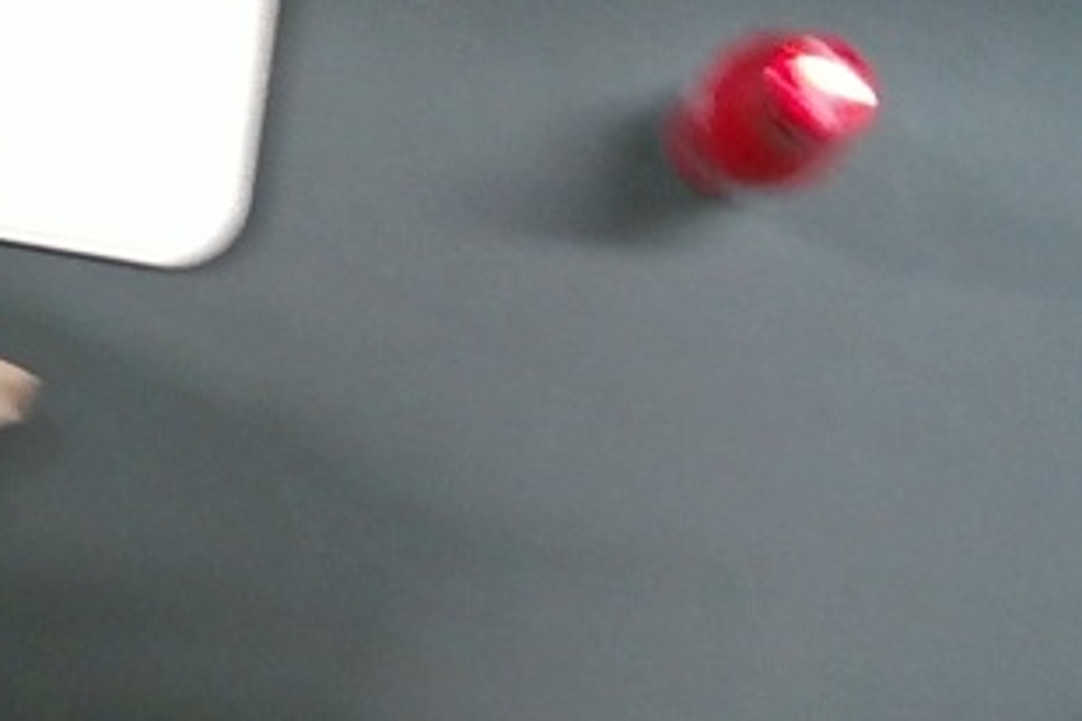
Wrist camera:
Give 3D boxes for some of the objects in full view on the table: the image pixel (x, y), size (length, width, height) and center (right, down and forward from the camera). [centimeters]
1. red ball: [775, 110]; [4.8, 4.7, 16.7]; [7.1, -8.3, 50.2] cm

